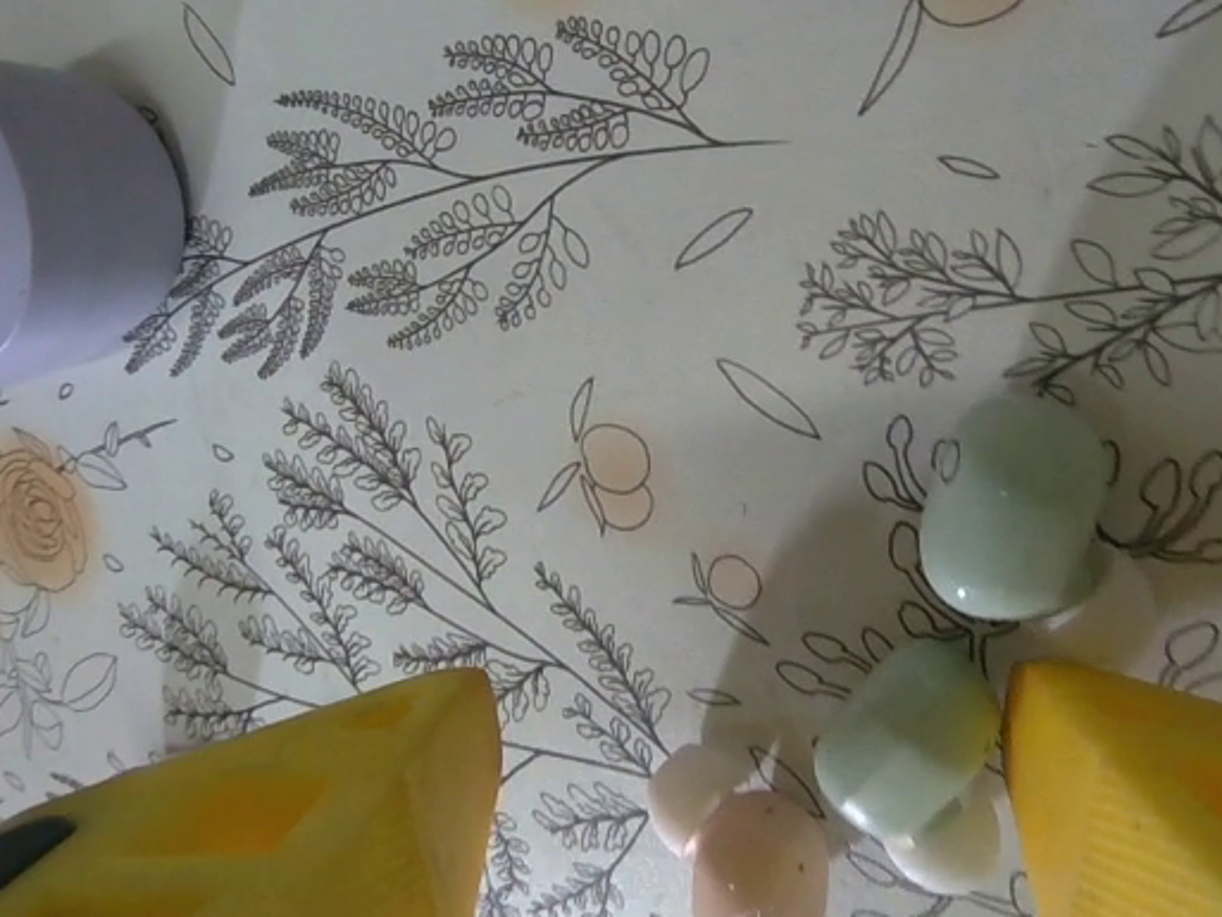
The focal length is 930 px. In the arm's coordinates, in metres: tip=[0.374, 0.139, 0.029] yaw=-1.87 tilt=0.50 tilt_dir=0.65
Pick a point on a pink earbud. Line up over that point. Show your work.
Pink earbud: pixel (763, 865)
Where the gripper would land: (805, 644)
Gap right in the picture ≈ -0.002 m
Gap up in the picture ≈ -0.023 m
Picture right, in the arm's axes = (cos(yaw), sin(yaw)) = (cos(-1.87), sin(-1.87)) = (-0.295, -0.956)
Picture up, in the arm's axes = (-sin(yaw), cos(yaw)) = (0.956, -0.295)
Move = gap right × picture right + gap up × picture up = -0.002 × (-0.295, -0.956) + (-0.023) × (0.956, -0.295) = (-0.021, 0.009) m
Target = tip + move = (0.374, 0.139) + (-0.021, 0.009) = (0.353, 0.148) m
Length of the move = √((-0.021)² + 0.009²) = 0.023 m
Lined up to begin with (within 0.02 m)? 0.023 ≥ 0.02, so no
